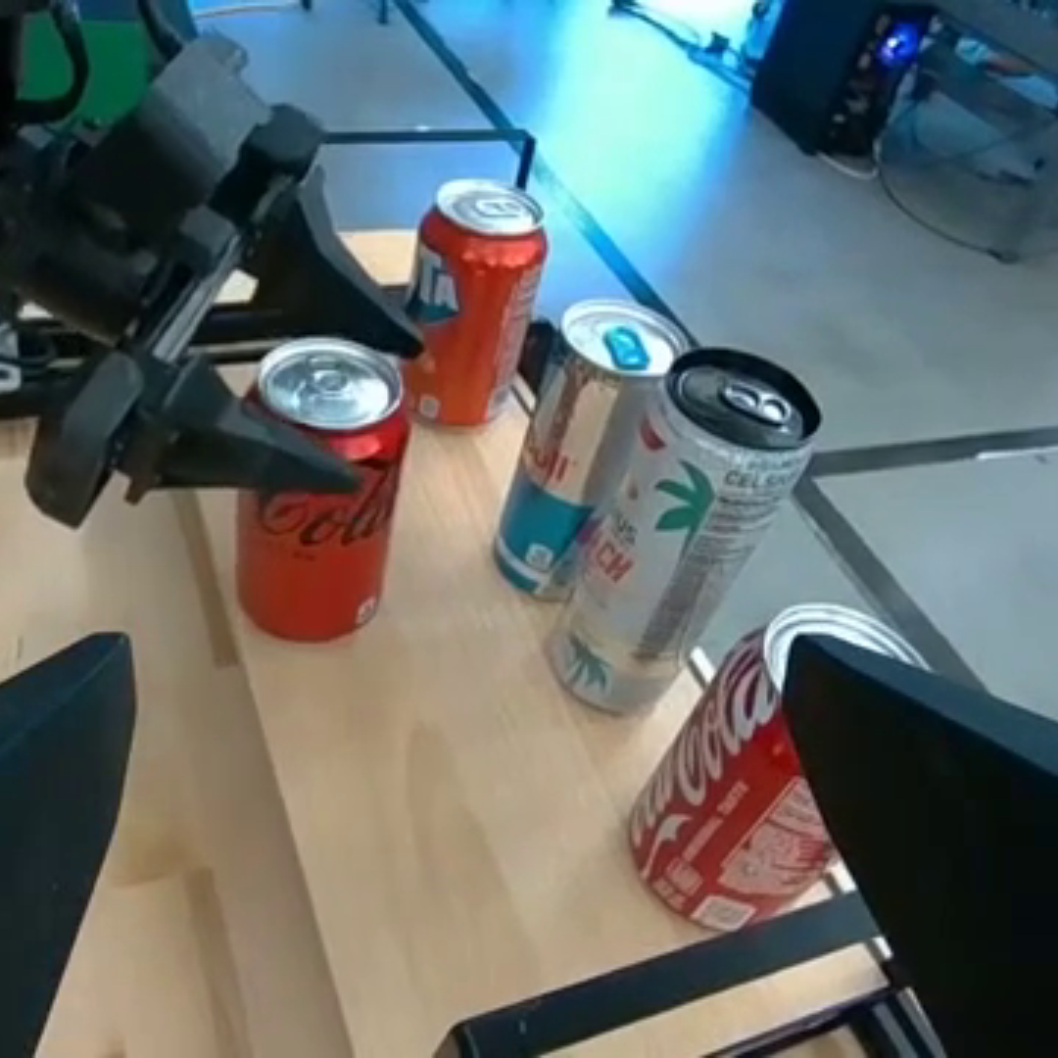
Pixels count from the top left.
Using depth, how far is the red cola can near [480, 230] from the silver can near [730, 424]?
=> 0.189m
